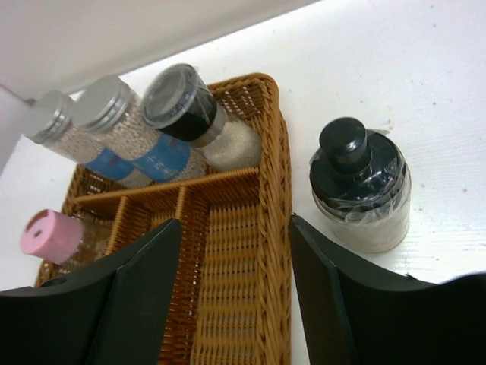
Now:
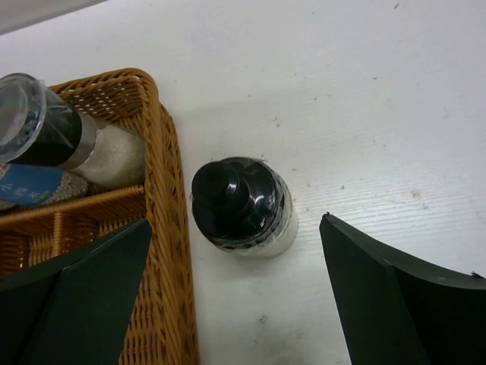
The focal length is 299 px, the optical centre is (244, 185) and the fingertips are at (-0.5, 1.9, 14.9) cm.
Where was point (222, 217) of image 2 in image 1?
[342, 176]
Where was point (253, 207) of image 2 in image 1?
[373, 169]
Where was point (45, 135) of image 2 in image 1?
[193, 108]
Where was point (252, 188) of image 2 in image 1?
[374, 152]
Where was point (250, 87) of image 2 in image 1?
[363, 94]
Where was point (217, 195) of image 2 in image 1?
[344, 147]
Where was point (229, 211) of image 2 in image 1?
[351, 169]
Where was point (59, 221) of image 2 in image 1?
[183, 195]
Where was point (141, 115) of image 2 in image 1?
[259, 114]
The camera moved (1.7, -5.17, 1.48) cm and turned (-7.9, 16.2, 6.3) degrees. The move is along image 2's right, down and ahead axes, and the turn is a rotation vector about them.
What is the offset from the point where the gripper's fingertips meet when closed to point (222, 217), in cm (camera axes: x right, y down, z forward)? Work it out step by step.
In image 1: (342, 176)
Lens distortion: small
Corrected for the turn = (342, 176) rotated by (7.9, -16.2, -6.3) degrees = (251, 130)
Disparity in y = 130 - 217 = -87 px
Pixels from centre = 130 - 185 = -55 px
Depth = (focal length * move down - pixels from centre * move ahead) / disparity = (299 * (-5.17) - (-55) * 1.48) / (-87) = (-1545.83 - (-81.4)) / (-87) = -1464.43 / (-87) = 16.8 cm
Right of the camera = (x - centre x) * depth / focal length = (222 - 244) * 16.8 / 299 = -1.2 cm
Down from the camera = (y - centre y) * depth / focal length = (217 - 185) * 16.8 / 299 = 1.8 cm
From the fingertips = (right, down, depth) - fingertips = (-1.2, 1.8, 16.8) - (-0.5, 1.9, 14.9) = (-0.7, -0.1, 1.9) cm
If I closed now, would that point be between the fingertips? maybe
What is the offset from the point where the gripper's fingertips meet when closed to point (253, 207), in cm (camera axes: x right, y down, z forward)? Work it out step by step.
In image 1: (373, 169)
Lens distortion: small
Corrected for the turn = (373, 169) rotated by (7.9, -16.2, -6.3) degrees = (278, 121)
Disparity in y = 121 - 207 = -86 px
Pixels from centre = 121 - 185 = -64 px
Depth = (focal length * move down - pixels from centre * move ahead) / disparity = (299 * (-5.17) - (-64) * 1.48) / (-86) = (-1545.83 - (-94.72)) / (-86) = -1451.11 / (-86) = 16.9 cm
Right of the camera = (x - centre x) * depth / focal length = (253 - 244) * 16.9 / 299 = 0.5 cm
Down from the camera = (y - centre y) * depth / focal length = (207 - 185) * 16.9 / 299 = 1.2 cm
From the fingertips = (right, down, depth) - fingertips = (0.5, 1.2, 16.9) - (-0.5, 1.9, 14.9) = (1.0, -0.7, 2.0) cm
If I closed now, would that point be between the fingertips? no
